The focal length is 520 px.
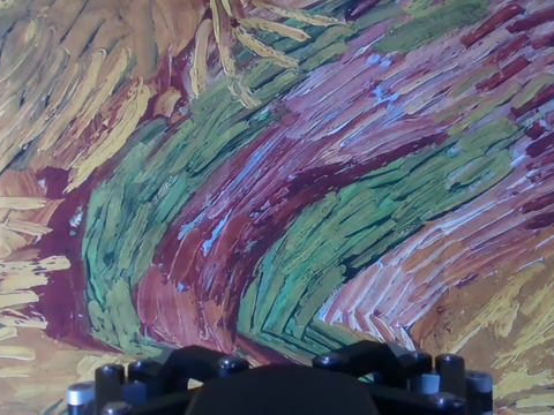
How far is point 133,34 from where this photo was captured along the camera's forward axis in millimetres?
422

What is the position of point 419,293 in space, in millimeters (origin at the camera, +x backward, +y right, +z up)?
(-424, 116, -70)

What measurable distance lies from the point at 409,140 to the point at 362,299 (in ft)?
0.443

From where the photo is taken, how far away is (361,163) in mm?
422

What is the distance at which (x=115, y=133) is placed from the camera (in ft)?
1.385

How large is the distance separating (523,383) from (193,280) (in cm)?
28.2

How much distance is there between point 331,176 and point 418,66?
114 millimetres

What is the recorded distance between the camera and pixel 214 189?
1.387ft

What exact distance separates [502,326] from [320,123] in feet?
0.731

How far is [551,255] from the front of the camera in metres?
0.424

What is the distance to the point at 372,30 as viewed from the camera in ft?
1.381

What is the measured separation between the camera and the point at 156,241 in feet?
1.384

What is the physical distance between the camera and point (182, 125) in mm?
422

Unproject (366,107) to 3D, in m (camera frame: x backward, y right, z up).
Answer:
(-0.422, 0.073, 0.081)

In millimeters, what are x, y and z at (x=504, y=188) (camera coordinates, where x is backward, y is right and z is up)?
(-423, 186, 16)

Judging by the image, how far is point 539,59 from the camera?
42.1 cm

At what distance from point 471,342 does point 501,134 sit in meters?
0.172

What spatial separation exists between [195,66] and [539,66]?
28.0 centimetres
